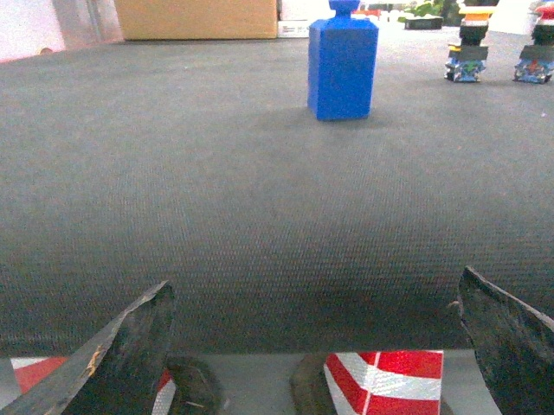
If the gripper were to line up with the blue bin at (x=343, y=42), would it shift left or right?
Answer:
Right
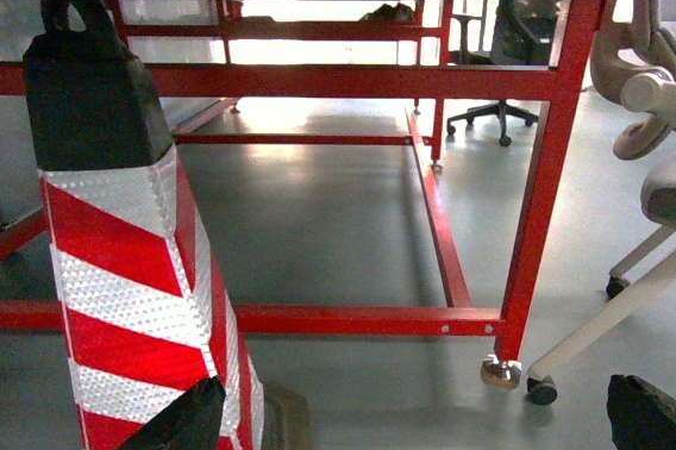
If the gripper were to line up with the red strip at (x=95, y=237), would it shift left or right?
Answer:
Left
